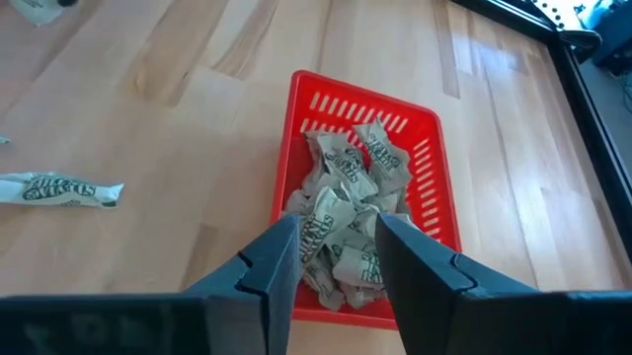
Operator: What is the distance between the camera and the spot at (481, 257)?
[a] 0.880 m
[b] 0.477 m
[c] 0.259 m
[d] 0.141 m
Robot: c
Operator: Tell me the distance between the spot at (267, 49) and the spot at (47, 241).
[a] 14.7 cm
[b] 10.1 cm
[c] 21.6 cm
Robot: c
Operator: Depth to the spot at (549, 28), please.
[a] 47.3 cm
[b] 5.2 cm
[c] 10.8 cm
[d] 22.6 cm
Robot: a
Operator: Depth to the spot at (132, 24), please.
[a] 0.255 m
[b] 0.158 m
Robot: a
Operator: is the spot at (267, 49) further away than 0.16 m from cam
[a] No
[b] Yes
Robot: b
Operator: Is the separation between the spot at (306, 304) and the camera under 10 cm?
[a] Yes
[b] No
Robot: b
